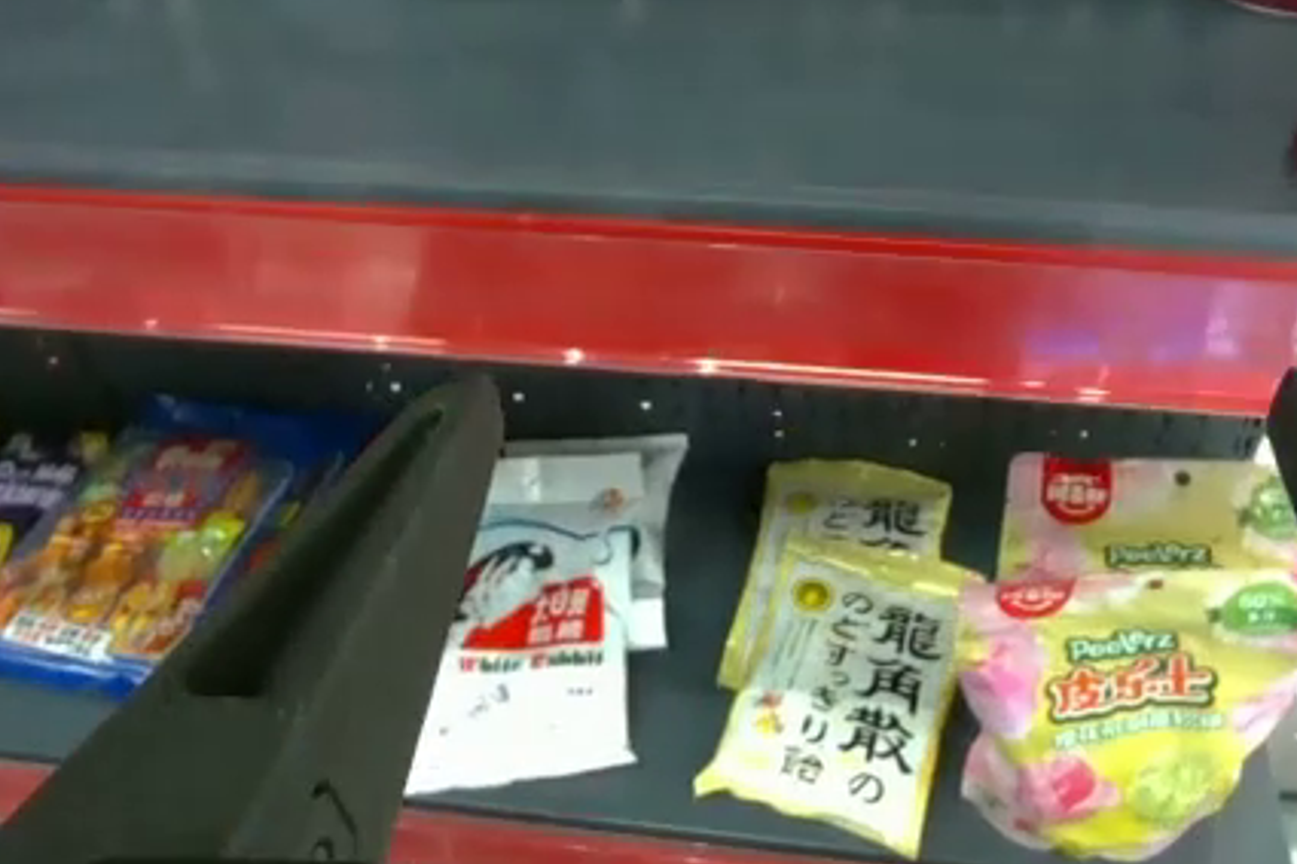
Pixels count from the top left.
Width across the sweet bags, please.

4.7in

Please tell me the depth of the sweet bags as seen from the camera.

24.1in

